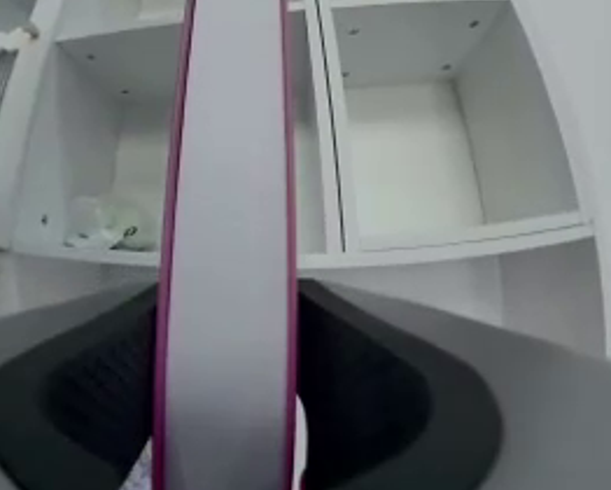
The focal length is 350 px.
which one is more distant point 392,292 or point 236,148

Point 392,292

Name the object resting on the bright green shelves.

The shelves are white rather than green, and a crumpled, clear plastic-looking item rests on one at the left.

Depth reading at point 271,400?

10.0 cm

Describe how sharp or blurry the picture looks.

The picture is rather soft and low in resolution, with fine details blurred.

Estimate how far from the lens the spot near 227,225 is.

9.6 cm

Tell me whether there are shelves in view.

Yes, there are white shelves behind the gripper.

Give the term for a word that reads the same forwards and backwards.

A word that reads the same in both directions is called a palindrome.

